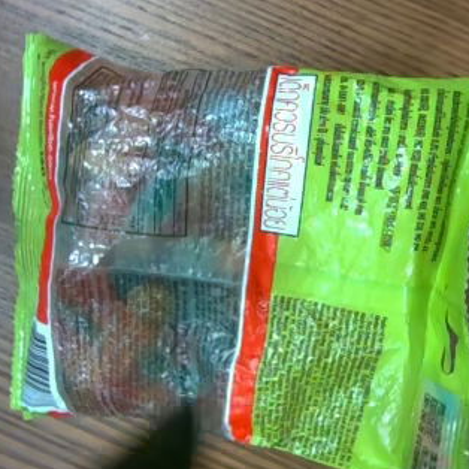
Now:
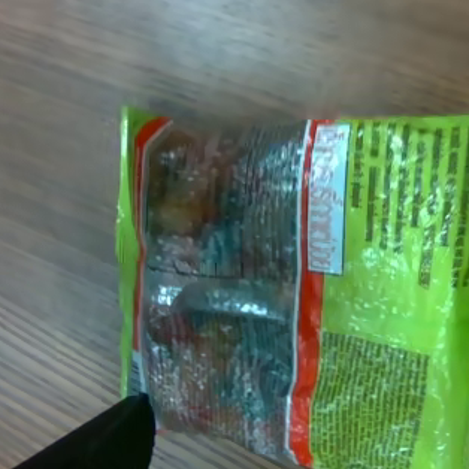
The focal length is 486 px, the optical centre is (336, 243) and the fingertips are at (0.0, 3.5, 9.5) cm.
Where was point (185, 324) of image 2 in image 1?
[109, 288]
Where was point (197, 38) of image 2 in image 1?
out of view
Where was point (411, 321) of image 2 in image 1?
[370, 284]
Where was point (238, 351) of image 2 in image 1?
[172, 319]
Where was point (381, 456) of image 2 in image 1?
[327, 424]
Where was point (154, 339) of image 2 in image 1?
[68, 308]
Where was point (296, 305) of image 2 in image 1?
[245, 267]
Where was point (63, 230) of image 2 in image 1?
out of view
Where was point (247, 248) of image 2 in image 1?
[193, 204]
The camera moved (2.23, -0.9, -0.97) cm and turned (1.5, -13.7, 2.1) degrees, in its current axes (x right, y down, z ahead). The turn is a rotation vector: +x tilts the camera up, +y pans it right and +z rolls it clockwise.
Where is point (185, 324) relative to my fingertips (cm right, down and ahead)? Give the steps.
In image 1: (109, 288)
Lens distortion: small
Without the rotation = (109, 288) rotated by (-1.5, 13.7, -2.1) degrees = (240, 303)
Parallax in x = 240 − 185 = 55 px
Pixels from centre = 240 − 336 = -96 px
Depth = (focal length × move right − pixels from centre × move ahead) / parallax = (486 × 2.23 − (-96) × (-0.97)) / 55 = (1083.78 − 93.12) / 55 = 990.66 / 55 = 18.0 cm
Right of the camera = (x − centre x) × depth / focal length = (185 − 336) × 18.0 / 486 = -5.6 cm
Down from the camera = (y − centre y) × depth / focal length = (324 − 243) × 18.0 / 486 = 3.0 cm
Offset = (right, down, depth) − fingertips = (-5.6, 3.0, 18.0) − (0.0, 3.5, 9.5) = (-5.6, -0.5, 8.5) cm
Would the fingertips close on that exact spot? no
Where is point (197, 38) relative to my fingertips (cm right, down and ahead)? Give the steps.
In image 1: out of view, so can't triangulate
Depth by eye ≈ 19.6 cm
Right of the camera = (x − centre x) × depth / focal length = (197 − 336) × 19.6 / 486 = -5.6 cm
Down from the camera = (y − centre y) × depth / focal length = (38 − 243) × 19.6 / 486 = -8.3 cm
Offset = (right, down, depth) − fingertips = (-5.6, -8.3, 19.6) − (0.0, 3.5, 9.5) = (-5.6, -11.8, 10.1) cm
Would the fingertips close on that exact spot? no
